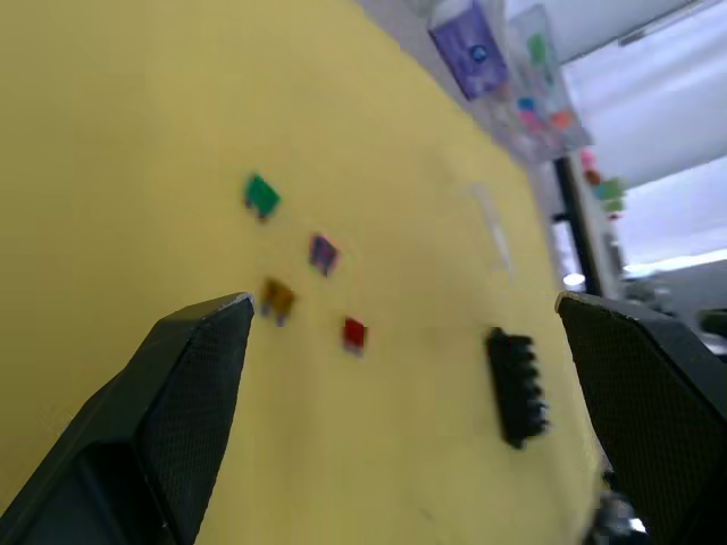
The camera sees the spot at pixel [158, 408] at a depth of 6 cm.
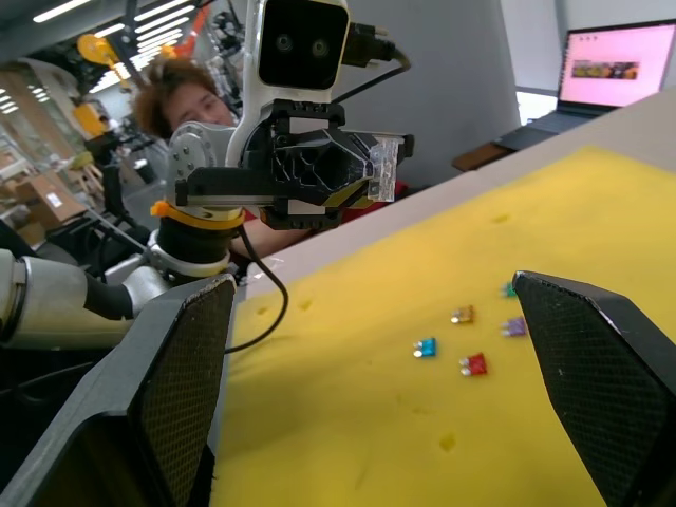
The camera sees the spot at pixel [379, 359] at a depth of 37 cm.
